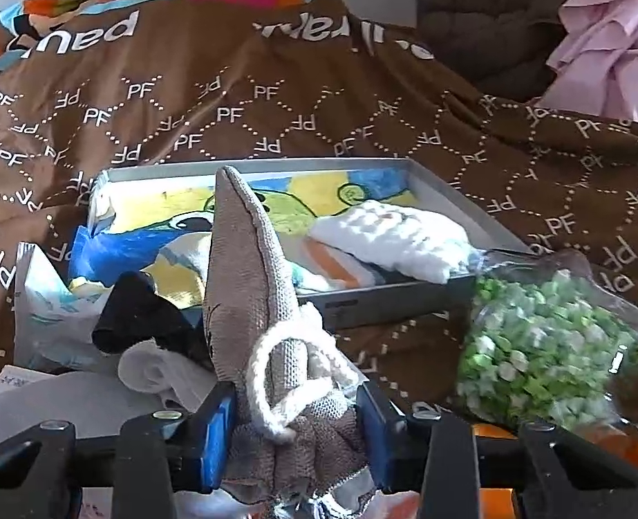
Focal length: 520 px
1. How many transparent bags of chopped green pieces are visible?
One
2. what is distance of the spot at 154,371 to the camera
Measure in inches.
8.0
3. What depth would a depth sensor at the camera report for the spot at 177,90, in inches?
25.1
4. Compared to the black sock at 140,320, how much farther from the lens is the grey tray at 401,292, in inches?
5.3
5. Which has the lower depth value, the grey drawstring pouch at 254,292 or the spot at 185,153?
grey drawstring pouch at 254,292
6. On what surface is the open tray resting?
Brown printed fabric
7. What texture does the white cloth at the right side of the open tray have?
Bumpy and puckered
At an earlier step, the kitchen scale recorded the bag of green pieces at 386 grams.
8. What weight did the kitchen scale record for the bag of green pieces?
386 grams
